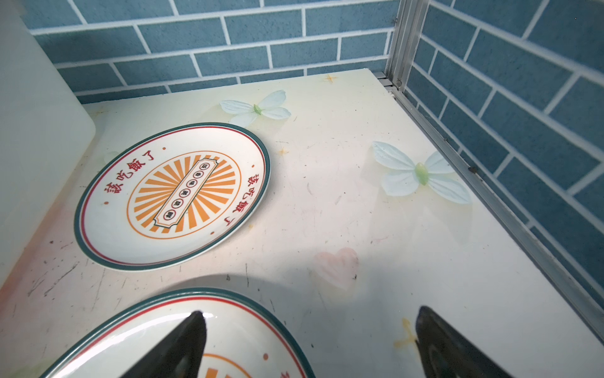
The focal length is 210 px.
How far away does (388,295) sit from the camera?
0.527 feet

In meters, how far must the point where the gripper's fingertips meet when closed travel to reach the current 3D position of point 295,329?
0.067

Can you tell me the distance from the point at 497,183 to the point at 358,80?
0.822 feet

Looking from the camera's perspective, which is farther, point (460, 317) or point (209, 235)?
point (209, 235)

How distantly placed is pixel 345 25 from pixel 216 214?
36.4 cm

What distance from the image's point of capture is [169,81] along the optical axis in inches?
14.75

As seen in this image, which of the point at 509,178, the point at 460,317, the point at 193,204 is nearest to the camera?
the point at 460,317

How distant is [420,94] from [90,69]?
556 mm

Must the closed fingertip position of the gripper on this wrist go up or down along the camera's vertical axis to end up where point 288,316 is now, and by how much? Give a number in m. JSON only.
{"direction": "down", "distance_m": 0.031}

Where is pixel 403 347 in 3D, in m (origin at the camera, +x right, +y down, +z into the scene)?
(0.064, 0.093, 0.141)

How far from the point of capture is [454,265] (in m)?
0.173

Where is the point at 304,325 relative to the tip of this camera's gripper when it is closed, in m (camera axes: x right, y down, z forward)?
(-0.001, 0.035, 0.057)

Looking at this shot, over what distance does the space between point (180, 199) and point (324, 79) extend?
0.299 m

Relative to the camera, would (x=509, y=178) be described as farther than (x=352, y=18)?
No

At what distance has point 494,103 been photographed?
0.263 meters

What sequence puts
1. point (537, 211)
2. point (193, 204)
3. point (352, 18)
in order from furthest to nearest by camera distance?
point (352, 18)
point (537, 211)
point (193, 204)

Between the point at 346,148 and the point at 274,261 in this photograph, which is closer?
the point at 274,261

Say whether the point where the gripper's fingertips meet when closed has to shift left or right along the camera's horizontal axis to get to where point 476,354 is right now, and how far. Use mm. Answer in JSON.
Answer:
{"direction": "right", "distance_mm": 55}

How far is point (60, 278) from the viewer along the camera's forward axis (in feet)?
0.576

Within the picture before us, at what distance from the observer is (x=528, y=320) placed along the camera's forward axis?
0.485 ft

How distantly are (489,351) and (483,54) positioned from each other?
30.9 centimetres

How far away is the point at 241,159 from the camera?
0.248 m

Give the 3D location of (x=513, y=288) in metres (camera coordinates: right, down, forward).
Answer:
(0.157, 0.064, 0.161)

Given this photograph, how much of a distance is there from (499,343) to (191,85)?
0.501 m

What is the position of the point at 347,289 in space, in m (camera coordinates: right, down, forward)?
(0.031, 0.067, 0.164)

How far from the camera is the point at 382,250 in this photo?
0.182m

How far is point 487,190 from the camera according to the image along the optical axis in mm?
265
